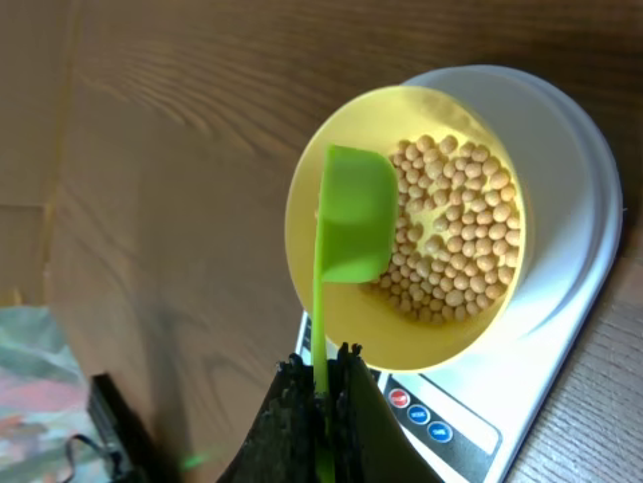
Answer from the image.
[request] If I'm looking through this camera, how far away is the spot at pixel (410,168)?
[reply] Approximately 216 mm.
[request] Is the spot at pixel (307,138) nearer than 200 mm to the camera or not? Yes or no?
[reply] No.
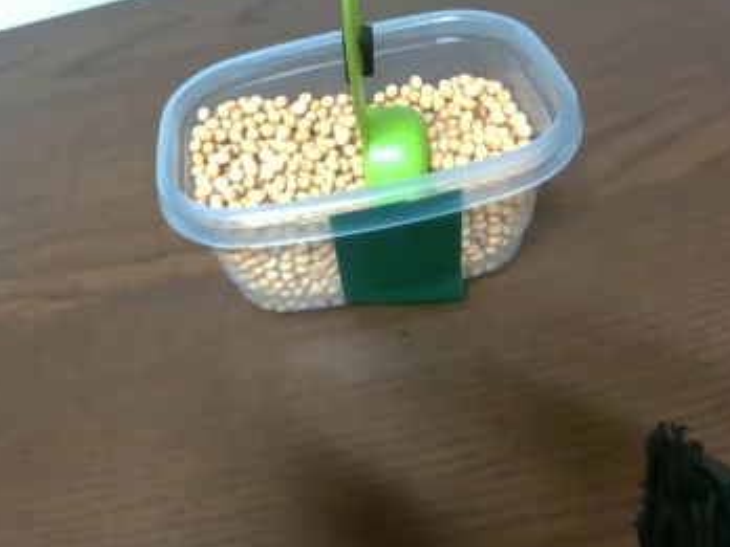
[request] If I'm looking through this camera, how far away is the spot at pixel (363,464)?
[reply] Approximately 246 mm.
[request] Is the spot at pixel (726,265) nearer than 400 mm to the camera or not? Yes or no?
[reply] Yes.
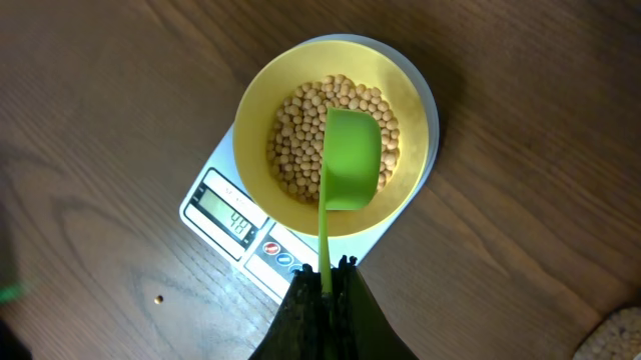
[request] If I'm looking through this camera, how far away is the spot at pixel (557,212)?
[reply] Approximately 251 mm.
[request] Is the spot at pixel (355,330) nearer than 90 mm to the camera or not? Yes or no?
[reply] Yes.
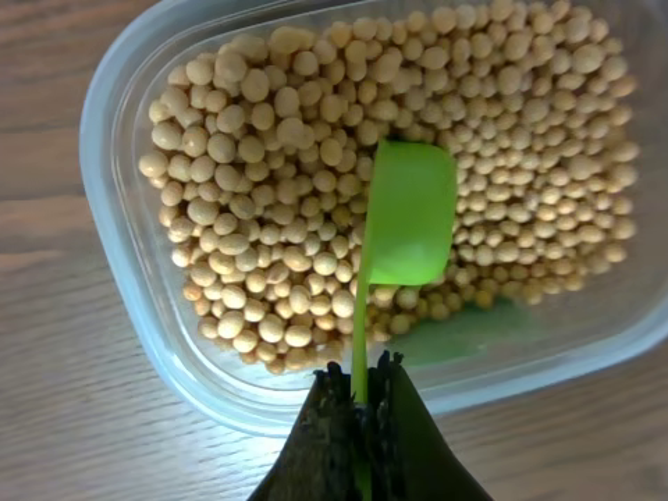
[request] If I'm looking through this camera, how far away is the spot at pixel (139,304)?
[reply] Approximately 113 mm.
[request] Is the spot at pixel (533,288) nearer than 200 mm to the camera or not? Yes or no?
[reply] Yes.
